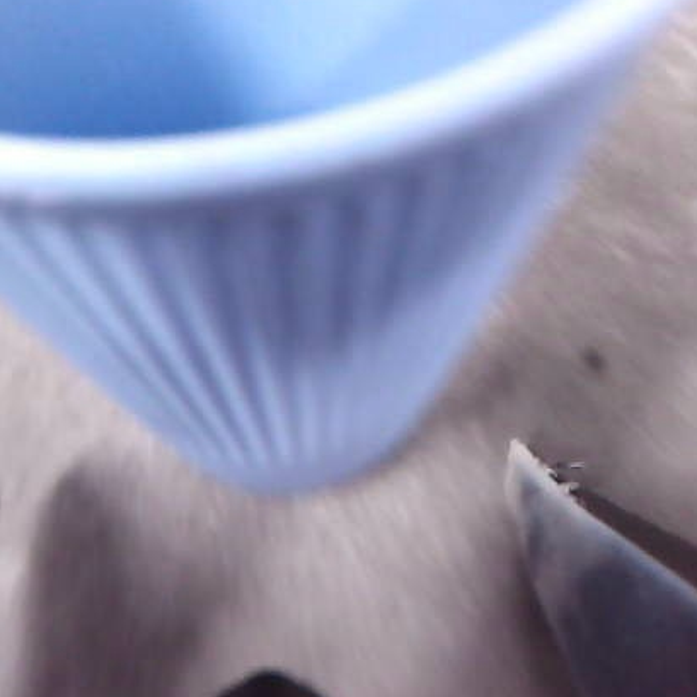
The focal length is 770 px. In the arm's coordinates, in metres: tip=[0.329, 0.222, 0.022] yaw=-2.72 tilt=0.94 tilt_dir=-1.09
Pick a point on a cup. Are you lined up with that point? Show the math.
Cup: at (244, 246)
Where the gripper would land if lowered vertically: (256, 478)
Offset right in the image: about 0.004 m
Offset up in the image: about -0.020 m, ignoring height (the point only appears above the landing spot because of the viewpoint)
Image right, in the arm's axes = (cos(yaw), sin(yaw)) = (cos(-2.72), sin(-2.72)) = (-0.912, -0.409)
Image up, in the arm's axes = (-sin(yaw), cos(yaw)) = (0.409, -0.912)
Move = offset right * image right + offset up * image up = 0.004 * (-0.912, -0.409) + (-0.020) * (0.409, -0.912) = (-0.012, 0.017) m
Target = tip + move = (0.329, 0.222) + (-0.012, 0.017) = (0.317, 0.239) m
Length of the move = sqrt((-0.012)^2 + 0.017^2) = 0.021 m
Lined up (within 0.02 m)? 0.021 >= 0.02, so no
